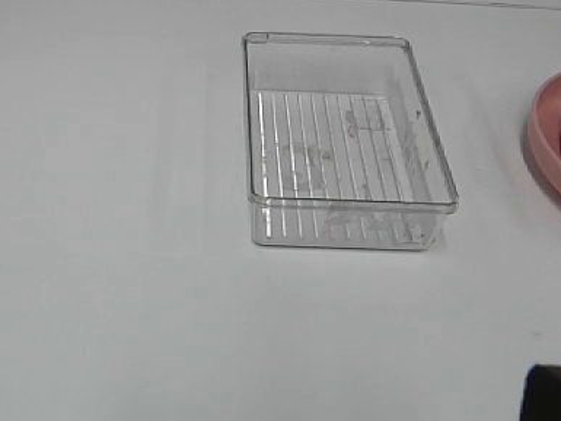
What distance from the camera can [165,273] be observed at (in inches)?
17.82

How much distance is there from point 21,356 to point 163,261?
0.107 metres

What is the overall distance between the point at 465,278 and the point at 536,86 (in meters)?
0.243

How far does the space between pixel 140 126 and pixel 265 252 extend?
154 mm

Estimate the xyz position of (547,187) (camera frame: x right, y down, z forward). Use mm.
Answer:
(197, -17, 555)

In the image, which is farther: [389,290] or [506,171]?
[506,171]

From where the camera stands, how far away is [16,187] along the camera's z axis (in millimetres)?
488

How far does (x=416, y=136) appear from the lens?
53.6 centimetres

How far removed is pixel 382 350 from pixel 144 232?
0.171m

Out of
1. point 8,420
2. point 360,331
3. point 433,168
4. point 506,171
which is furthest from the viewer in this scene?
point 506,171

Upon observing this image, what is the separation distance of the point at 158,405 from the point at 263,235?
14.1cm

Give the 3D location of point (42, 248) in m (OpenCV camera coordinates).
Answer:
(-0.153, 0.024, 0.454)

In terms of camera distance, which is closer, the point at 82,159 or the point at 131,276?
the point at 131,276

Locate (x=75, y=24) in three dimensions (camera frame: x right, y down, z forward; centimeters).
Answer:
(-18.2, -16.5, 63.3)

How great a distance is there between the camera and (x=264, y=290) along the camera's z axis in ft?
1.485

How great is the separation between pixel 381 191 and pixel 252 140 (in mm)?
100

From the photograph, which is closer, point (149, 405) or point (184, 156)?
point (149, 405)

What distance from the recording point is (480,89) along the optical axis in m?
0.633

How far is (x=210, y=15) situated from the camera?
0.668 m

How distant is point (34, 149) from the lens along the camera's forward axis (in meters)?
0.517

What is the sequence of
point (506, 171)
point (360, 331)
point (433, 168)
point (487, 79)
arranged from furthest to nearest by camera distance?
point (487, 79) > point (506, 171) > point (433, 168) > point (360, 331)

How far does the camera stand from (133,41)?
2.051 ft

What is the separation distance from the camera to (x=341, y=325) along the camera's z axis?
17.37 inches
